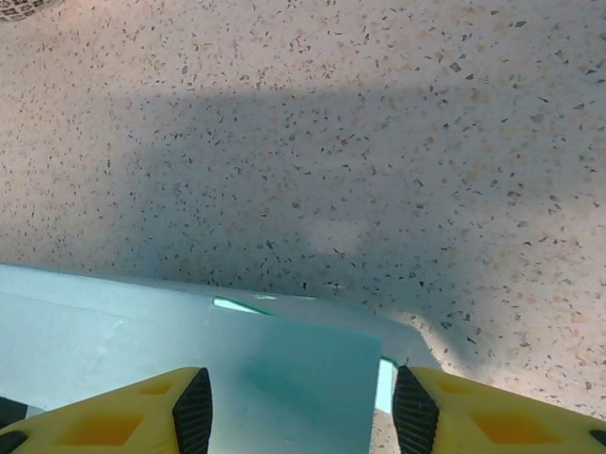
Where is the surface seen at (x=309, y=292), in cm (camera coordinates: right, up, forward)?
(0.4, -3.4, 21.7)

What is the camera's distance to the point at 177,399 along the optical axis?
0.238 ft

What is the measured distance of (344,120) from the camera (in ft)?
0.674

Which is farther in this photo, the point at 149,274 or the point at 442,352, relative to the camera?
the point at 149,274

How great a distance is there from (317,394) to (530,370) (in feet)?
0.392

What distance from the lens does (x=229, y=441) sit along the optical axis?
0.104 metres

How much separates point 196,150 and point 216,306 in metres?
0.155

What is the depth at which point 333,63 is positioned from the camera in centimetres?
20.7

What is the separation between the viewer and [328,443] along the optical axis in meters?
0.096

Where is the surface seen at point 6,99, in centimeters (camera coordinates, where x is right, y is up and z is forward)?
(-23.8, 10.3, 33.1)

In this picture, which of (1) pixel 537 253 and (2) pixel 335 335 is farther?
(1) pixel 537 253

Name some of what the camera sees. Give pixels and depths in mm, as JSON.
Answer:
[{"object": "tabletop", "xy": [307, 185], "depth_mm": 216}]

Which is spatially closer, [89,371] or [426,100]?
[89,371]

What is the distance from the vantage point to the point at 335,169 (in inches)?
8.21

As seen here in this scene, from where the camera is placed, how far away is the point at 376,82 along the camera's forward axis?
19.8 cm

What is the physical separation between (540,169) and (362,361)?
0.123 m

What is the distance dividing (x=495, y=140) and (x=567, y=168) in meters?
0.029

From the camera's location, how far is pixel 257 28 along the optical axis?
225mm
